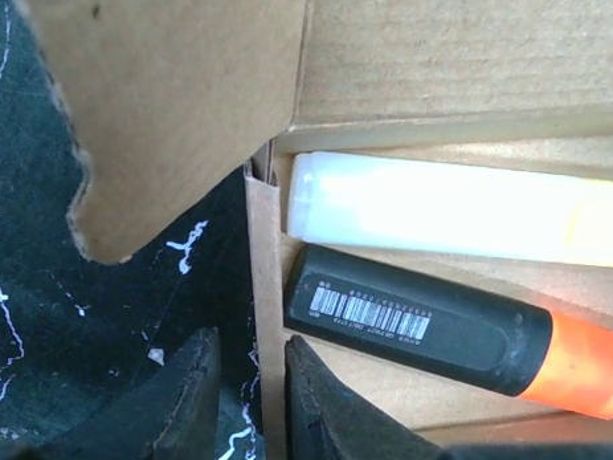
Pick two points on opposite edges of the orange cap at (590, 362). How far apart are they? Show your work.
Physical size: about 2.4 cm
Edges: (573, 410), (602, 329)
Apparent size = sqrt((602 - 573)^2 + (410 - 329)^2) = 86 px
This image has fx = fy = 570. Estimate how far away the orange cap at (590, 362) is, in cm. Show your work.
Depth = focal length * physical size / apparent size = 570 * 2.4 / 86 = 15.9 cm
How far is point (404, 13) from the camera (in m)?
0.138
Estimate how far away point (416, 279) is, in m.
0.151
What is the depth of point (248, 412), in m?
0.178
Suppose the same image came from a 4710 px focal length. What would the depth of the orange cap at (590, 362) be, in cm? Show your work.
Depth = focal length * physical size / apparent size = 4710 * 2.4 / 86 = 131.4 cm
